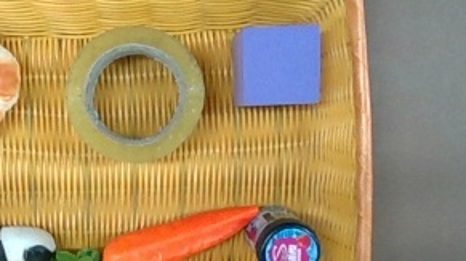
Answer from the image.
**Question:** If the image centre were the origin and the x-axis pointed left, would the tape's x value be negative or positive?
**Answer:** positive

**Question:** Which should you avoid if you want the larger object, the tape or the basket seen at <300, 159>?
**Answer:** the tape

**Question:** With only a small cloth at hand, which would be harder to cover completely, the tape or the basket seen at <300, 159>?
**Answer:** the basket

